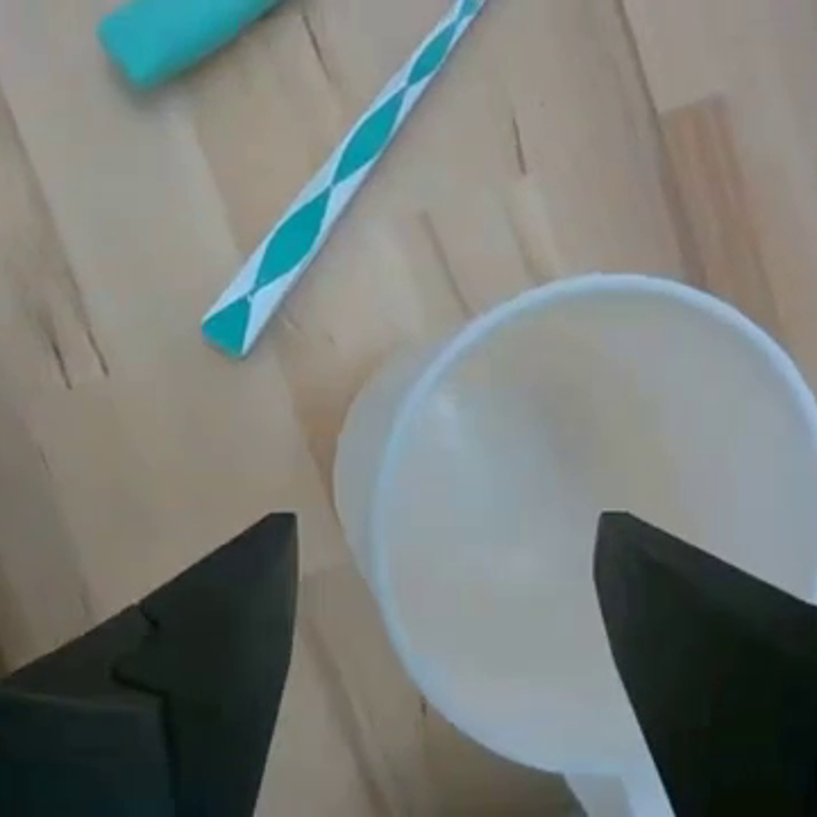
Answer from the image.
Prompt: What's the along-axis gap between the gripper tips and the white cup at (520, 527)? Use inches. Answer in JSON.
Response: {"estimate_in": 4.1}

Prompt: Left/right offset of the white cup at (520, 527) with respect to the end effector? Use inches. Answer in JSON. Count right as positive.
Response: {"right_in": 1.3}

